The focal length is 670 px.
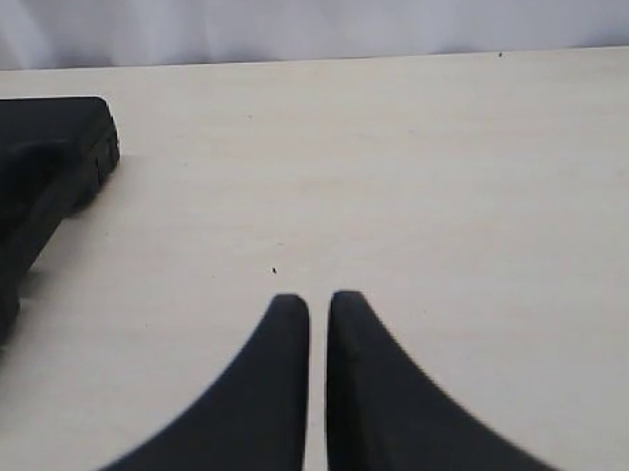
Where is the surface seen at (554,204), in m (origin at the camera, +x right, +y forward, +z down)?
(0.167, 0.474, -0.022)

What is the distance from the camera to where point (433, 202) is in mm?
483

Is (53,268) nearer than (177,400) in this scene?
No

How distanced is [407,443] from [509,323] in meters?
0.331

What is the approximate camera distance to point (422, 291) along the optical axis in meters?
0.409

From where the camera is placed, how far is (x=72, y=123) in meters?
0.476

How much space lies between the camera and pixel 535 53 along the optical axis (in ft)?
2.253

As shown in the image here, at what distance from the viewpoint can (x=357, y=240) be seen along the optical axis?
45.1cm

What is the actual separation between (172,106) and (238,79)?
0.269ft

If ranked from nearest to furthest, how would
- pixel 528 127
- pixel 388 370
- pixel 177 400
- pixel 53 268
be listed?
1. pixel 388 370
2. pixel 177 400
3. pixel 53 268
4. pixel 528 127

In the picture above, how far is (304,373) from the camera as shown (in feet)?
0.302

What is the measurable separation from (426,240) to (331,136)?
159mm

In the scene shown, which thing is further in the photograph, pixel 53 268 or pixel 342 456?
pixel 53 268

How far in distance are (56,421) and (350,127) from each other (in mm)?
341

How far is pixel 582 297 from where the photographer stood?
1.310ft

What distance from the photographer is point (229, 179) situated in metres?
0.521

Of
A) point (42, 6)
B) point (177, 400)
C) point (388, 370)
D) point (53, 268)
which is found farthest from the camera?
point (42, 6)

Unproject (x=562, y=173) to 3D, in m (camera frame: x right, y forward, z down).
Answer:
(0.185, 0.505, -0.047)

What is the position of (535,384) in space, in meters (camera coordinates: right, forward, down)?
(0.112, 0.351, 0.075)

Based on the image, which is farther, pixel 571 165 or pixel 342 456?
pixel 571 165

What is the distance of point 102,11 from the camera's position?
68.3 centimetres

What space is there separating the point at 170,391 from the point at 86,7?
18.98 inches

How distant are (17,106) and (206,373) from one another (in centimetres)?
27.4
